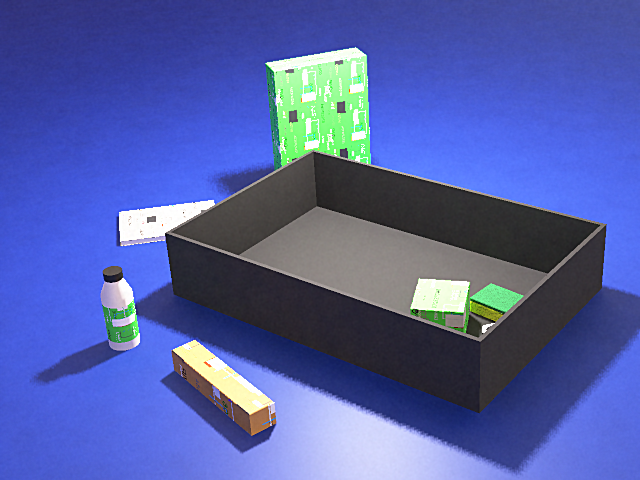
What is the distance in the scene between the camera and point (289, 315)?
1.635 metres

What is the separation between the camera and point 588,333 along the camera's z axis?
5.334ft

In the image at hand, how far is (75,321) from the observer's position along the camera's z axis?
5.725 feet

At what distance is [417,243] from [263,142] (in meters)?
0.603

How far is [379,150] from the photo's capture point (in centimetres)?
229.7

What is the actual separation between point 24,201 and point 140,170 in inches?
10.07

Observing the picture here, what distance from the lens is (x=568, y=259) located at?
5.221 ft

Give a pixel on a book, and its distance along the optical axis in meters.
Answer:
(156,221), 2.030 meters

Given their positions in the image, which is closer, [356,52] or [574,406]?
[574,406]

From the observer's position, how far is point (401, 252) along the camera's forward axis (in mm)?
1881

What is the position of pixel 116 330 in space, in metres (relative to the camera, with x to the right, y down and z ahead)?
(-0.318, 0.142, 1.642)

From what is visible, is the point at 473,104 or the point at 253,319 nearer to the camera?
the point at 253,319

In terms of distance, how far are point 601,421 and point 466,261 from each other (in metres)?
0.472

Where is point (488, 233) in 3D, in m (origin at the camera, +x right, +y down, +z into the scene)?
(0.294, -0.011, 1.830)

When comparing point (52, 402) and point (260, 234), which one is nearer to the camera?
point (52, 402)

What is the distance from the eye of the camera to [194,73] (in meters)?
2.826

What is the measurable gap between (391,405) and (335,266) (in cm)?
40.9

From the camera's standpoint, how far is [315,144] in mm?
2019
